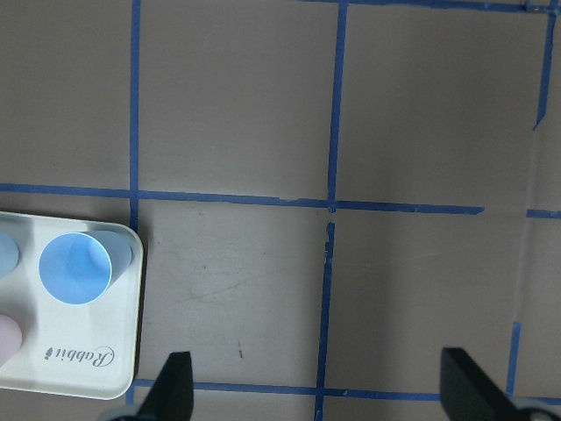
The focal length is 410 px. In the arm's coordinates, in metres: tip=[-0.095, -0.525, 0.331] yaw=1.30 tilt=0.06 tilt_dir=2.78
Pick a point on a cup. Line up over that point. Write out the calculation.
Cup: at (81, 263)
Going straight down, the gripper lands at: (294, 244)
Error right in the picture ≈ -0.251 m
Error up in the picture ≈ -0.015 m
Picture right, in the arm's axes = (cos(yaw), sin(yaw)) = (cos(1.30), sin(1.30)) = (0.267, 0.964)
Picture up, in the arm's axes = (-sin(yaw), cos(yaw)) = (-0.964, 0.267)
Move = error right × picture right + error up × picture up = -0.251 × (0.267, 0.964) + (-0.015) × (-0.964, 0.267) = (-0.053, -0.246) m
New position = tip + move = (-0.095, -0.525) + (-0.053, -0.246) = (-0.148, -0.771) m
Distance to move = √((-0.053)² + (-0.246)²) = 0.252 m
Already lined up (within 0.02 m)? 0.252 ≥ 0.02, so no
